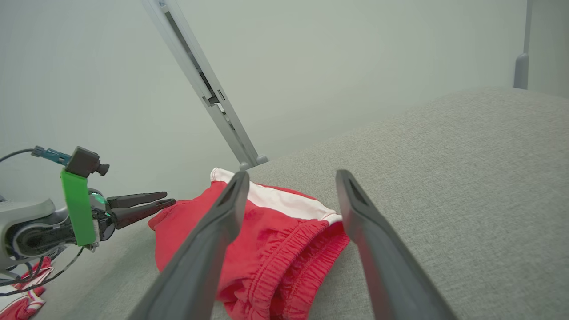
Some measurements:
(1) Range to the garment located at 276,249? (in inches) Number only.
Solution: 6.3
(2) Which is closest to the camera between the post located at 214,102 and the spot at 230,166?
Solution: post located at 214,102
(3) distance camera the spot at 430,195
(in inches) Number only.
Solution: 8.7
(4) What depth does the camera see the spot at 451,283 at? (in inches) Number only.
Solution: 6.1
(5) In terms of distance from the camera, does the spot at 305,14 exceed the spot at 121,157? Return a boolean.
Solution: False
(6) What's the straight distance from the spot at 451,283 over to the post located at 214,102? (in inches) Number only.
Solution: 27.7
